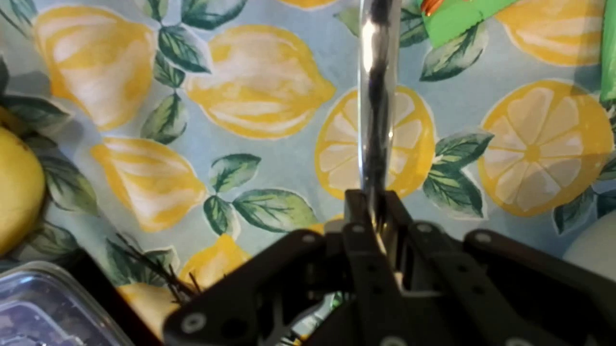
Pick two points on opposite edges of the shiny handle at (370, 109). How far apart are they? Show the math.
Actual size ≈ 1.5 cm
Endpoints: (358, 109), (392, 111)
Size in pixels = √((392 - 358)² + (111 - 109)²) = 34 px
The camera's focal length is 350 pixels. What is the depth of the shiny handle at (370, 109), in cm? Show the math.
Depth = focal length · actual size / size in pixels = 350 · 1.5 / 34 = 15.4 cm
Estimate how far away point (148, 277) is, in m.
0.268
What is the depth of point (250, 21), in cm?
20.1
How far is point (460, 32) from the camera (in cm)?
19.0
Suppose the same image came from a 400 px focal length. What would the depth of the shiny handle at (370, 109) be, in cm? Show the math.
Depth = focal length · actual size / size in pixels = 400 · 1.5 / 34 = 17.6 cm
